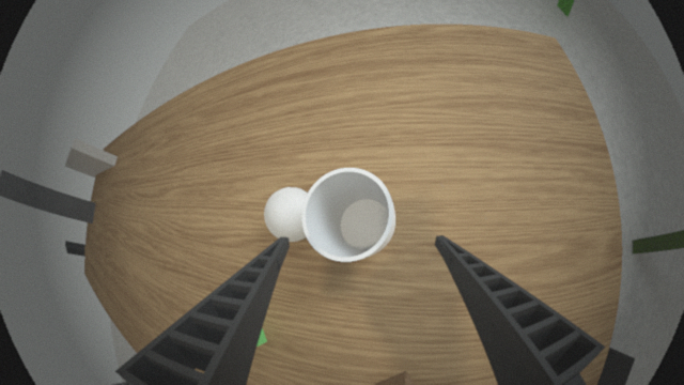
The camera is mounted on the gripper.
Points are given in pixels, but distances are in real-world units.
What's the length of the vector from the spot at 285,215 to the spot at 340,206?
2 inches
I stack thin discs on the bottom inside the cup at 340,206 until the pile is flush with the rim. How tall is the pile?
3 inches
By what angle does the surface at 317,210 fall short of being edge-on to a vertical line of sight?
2°
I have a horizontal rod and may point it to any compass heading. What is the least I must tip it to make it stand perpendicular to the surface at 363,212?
90°
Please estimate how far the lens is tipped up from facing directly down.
22°
